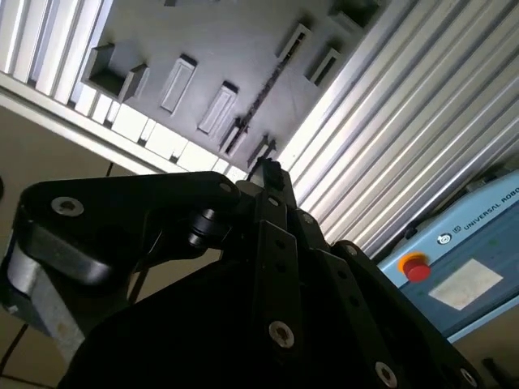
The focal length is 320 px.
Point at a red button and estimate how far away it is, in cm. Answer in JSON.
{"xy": [417, 271], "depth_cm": 38.5}
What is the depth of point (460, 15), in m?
0.299
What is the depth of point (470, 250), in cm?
40.0
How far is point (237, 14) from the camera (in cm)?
29.1
